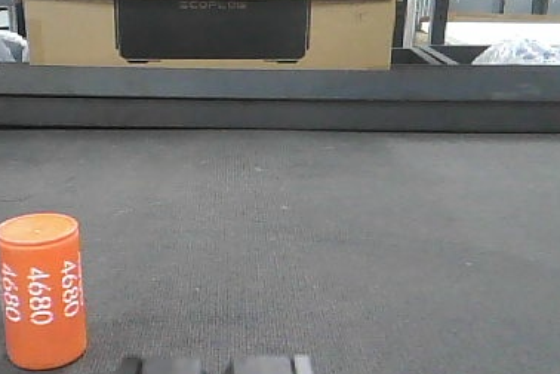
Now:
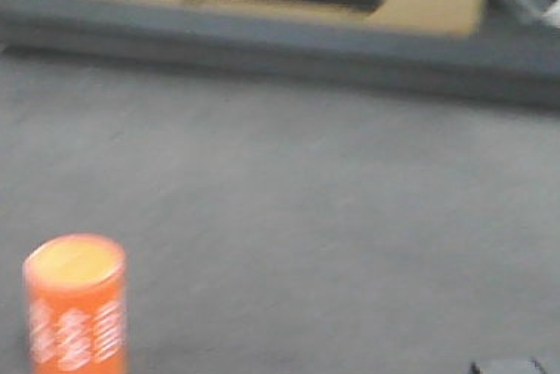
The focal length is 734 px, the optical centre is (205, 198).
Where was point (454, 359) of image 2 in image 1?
[384, 305]
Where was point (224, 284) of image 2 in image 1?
[177, 273]
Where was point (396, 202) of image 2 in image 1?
[329, 204]
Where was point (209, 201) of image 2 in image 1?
[159, 217]
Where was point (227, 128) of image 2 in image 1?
[173, 165]
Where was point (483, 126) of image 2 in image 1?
[405, 147]
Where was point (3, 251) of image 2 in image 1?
out of view
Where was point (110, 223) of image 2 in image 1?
hidden
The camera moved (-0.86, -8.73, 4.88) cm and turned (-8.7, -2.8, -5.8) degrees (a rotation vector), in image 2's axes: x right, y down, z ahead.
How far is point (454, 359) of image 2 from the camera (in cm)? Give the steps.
In image 1: (384, 305)
Lens distortion: small
Corrected for the turn = (384, 305) rotated by (8.7, 2.8, 5.8) degrees = (414, 213)
Parallax in y = 213 − 359 = -146 px
Pixels from centre = 213 − 198 = 15 px
Depth = (focal length × move down − pixels from centre × move ahead) ÷ parallax = (734 × (-8.73) − 15 × 4.88) ÷ (-146) = (-6407.82 − 73.2) ÷ (-146) = -6481.02 ÷ (-146) = 44.4 cm
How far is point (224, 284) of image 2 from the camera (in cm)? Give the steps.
In image 1: (177, 273)
Lens distortion: small
Corrected for the turn = (177, 273) rotated by (8.7, 2.8, 5.8) degrees = (211, 160)
Parallax in y = 160 − 284 = -124 px
Pixels from centre = 160 − 198 = -38 px
Depth = (focal length × move down − pixels from centre × move ahead) ÷ parallax = (734 × (-8.73) − (-38) × 4.88) ÷ (-124) = (-6407.82 − (-185.44)) ÷ (-124) = -6222.38 ÷ (-124) = 50.2 cm
